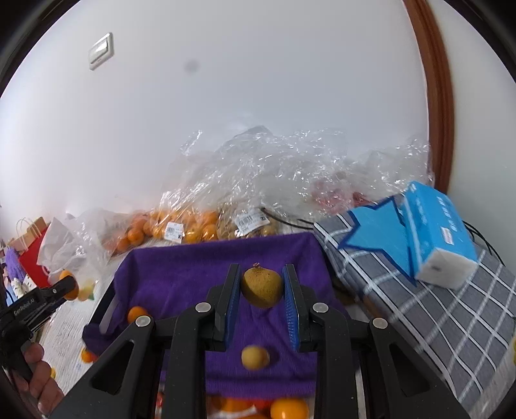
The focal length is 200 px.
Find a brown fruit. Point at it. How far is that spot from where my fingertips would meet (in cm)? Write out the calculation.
Where the fingertips would meet: at (263, 274), depth ~ 12.9 cm
Brown fruit: at (262, 287), depth ~ 10.7 cm
Ahead = object depth - fingertip depth = 10.7 - 12.9 = -2.2 cm
Right of the fingertips ~ -0.1 cm
Down from the fingertips ~ 0.2 cm
Distance = sqrt(ahead**2 + right**2 + down**2) = sqrt((-2.2)**2 + (-0.1)**2 + 0.2**2) = 2.2 cm
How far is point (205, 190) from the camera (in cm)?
39.9
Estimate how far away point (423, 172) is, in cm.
31.2
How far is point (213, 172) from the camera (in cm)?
39.9
